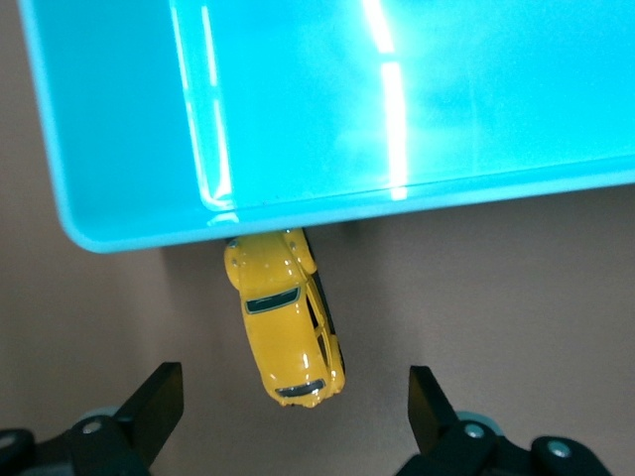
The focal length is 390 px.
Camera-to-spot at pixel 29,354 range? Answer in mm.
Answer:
245
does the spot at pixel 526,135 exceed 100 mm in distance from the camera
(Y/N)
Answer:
Y.
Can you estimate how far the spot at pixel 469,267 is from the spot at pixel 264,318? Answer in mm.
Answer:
119
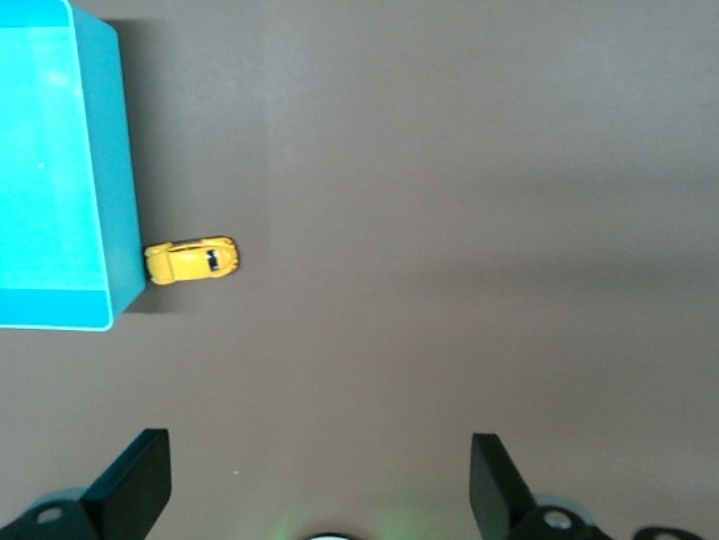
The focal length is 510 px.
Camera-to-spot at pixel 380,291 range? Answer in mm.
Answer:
610
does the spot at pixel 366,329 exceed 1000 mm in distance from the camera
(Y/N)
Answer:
N.
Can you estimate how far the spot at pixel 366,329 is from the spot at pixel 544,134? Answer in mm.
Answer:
300
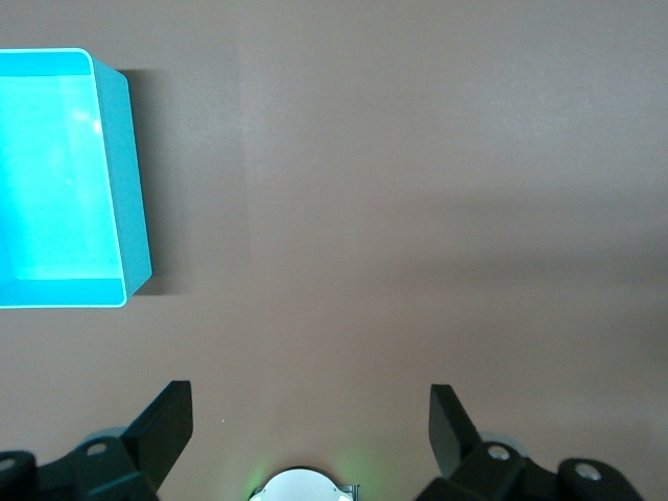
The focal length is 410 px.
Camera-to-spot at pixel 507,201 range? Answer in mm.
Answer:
606
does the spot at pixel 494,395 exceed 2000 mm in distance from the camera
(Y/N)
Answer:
N.
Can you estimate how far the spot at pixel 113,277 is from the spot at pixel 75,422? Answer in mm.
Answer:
283
